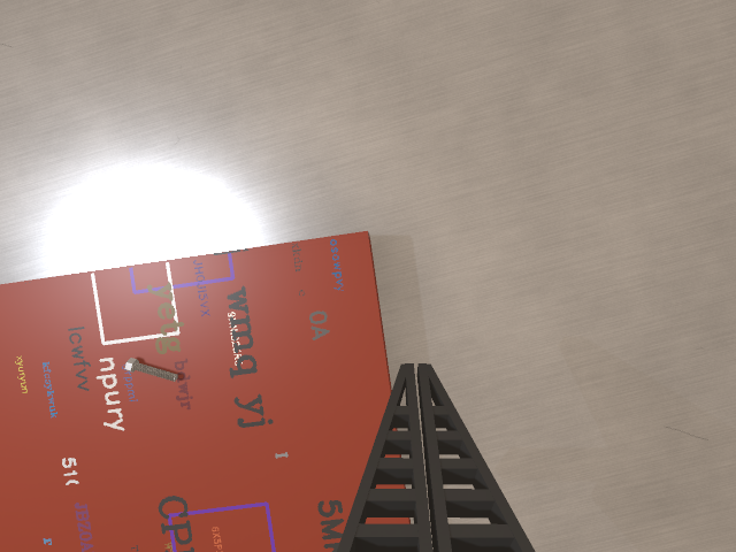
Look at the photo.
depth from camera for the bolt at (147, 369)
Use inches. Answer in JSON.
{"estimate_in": 6.6}
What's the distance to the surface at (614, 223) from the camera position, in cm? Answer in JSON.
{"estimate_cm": 18.7}
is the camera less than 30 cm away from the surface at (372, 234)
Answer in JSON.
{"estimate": true}
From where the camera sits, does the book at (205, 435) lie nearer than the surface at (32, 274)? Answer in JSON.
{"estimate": true}
